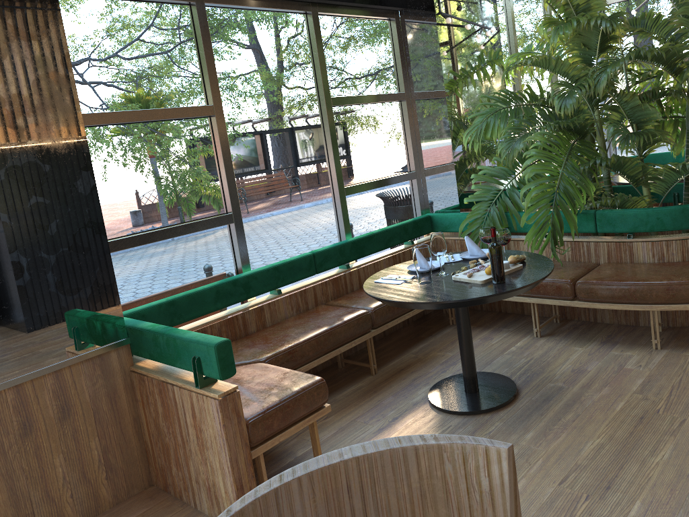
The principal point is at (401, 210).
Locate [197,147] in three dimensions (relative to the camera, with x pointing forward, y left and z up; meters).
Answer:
(3.77, 1.29, 0.40)

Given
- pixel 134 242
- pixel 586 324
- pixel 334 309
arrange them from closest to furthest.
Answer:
pixel 134 242 < pixel 334 309 < pixel 586 324

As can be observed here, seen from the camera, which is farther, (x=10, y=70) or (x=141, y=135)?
(x=141, y=135)

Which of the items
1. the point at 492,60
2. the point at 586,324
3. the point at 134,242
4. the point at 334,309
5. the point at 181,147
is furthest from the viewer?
the point at 492,60

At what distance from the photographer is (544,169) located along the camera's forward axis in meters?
4.29

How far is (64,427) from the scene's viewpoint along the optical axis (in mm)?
2743

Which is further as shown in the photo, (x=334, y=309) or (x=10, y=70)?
(x=334, y=309)

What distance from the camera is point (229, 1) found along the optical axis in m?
3.89

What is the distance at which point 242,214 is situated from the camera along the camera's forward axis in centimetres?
401

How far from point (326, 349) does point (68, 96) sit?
77.2 inches

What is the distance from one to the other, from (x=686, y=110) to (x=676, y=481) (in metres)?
2.99

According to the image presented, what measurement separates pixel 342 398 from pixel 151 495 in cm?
120

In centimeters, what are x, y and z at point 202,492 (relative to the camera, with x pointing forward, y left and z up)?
(272, 90, -128)

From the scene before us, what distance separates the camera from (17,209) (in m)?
2.61

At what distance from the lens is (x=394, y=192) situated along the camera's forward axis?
5204 millimetres

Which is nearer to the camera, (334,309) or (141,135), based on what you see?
(141,135)

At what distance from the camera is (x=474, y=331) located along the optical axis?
15.2ft

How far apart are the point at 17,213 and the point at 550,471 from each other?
2631 mm

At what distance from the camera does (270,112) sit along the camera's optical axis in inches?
165

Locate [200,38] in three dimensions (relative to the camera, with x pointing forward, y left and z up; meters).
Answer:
(3.75, 1.27, 1.08)

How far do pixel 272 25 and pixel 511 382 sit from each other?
2.90 m

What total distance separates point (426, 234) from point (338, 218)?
0.91 m

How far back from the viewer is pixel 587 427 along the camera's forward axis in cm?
303
